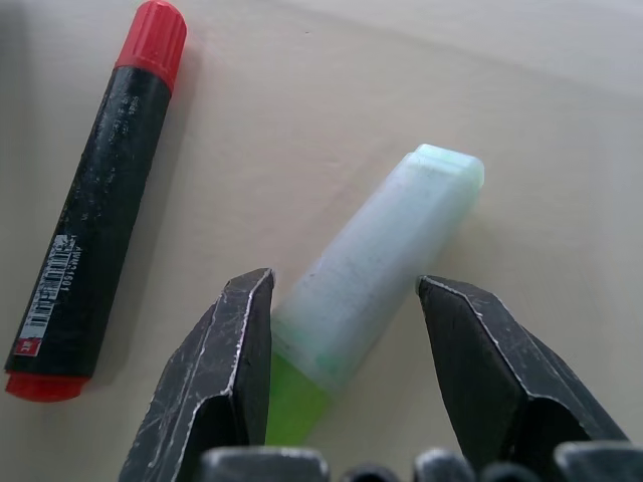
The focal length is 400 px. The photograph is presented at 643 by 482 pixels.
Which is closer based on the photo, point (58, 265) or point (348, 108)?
point (58, 265)

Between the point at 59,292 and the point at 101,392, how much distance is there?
2.7 cm

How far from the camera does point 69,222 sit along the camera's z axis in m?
0.101

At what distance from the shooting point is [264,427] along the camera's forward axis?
0.242ft

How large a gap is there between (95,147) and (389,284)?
8.8 cm

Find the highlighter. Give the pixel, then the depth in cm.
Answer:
(387, 271), 9.9 cm

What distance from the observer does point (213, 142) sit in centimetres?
12.8

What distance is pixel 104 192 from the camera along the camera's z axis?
10.6 cm

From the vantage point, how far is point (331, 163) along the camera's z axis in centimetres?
12.9

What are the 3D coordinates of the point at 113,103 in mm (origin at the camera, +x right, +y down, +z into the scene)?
(-59, -40, 114)

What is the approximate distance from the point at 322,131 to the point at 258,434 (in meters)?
0.096

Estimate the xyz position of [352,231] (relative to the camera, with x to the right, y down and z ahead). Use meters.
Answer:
(0.010, -0.002, 0.106)

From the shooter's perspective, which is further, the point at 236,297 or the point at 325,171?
the point at 325,171

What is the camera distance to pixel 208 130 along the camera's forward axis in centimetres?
12.9

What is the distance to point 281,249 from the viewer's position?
0.118m

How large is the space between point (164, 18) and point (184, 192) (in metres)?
0.059

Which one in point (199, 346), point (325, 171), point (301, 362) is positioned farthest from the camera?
point (325, 171)

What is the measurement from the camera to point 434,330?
8.8 centimetres
